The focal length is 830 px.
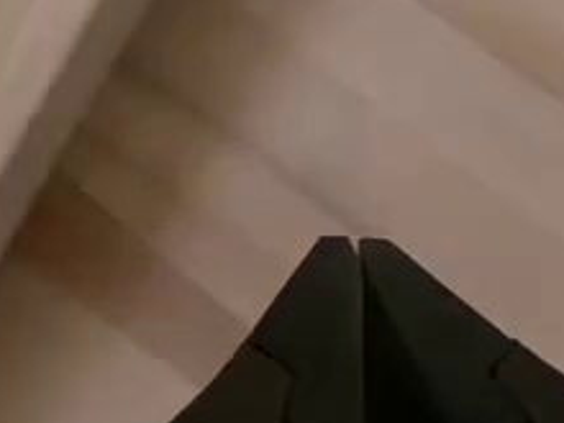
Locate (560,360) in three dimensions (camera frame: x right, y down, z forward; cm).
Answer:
(4.6, 2.4, 13.8)

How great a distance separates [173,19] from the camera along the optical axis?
15.1 cm

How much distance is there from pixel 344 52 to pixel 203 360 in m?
0.063

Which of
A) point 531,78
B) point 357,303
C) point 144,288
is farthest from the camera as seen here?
point 144,288

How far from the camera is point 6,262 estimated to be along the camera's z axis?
6.64 inches

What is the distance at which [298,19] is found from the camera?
14.4cm

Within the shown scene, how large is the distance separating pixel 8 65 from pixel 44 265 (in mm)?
65

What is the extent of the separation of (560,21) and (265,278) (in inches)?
2.65

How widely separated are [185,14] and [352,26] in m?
0.031

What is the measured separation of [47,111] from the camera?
0.369 feet

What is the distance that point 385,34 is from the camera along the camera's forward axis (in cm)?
13.9

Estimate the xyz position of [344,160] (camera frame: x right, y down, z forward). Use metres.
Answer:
(0.011, -0.009, 0.145)

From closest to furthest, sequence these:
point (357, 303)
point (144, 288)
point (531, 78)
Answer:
point (357, 303), point (531, 78), point (144, 288)

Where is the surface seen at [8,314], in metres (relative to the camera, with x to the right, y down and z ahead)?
(-0.055, 0.020, 0.170)

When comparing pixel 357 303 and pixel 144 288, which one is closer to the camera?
pixel 357 303

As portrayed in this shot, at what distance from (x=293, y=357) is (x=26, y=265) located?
4.22 inches

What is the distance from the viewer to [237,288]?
0.154 m

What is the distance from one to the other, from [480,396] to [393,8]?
87 mm

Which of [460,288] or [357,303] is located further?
[460,288]

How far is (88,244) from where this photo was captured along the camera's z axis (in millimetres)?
162

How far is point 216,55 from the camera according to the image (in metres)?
0.149

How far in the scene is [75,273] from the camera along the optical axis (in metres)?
0.164
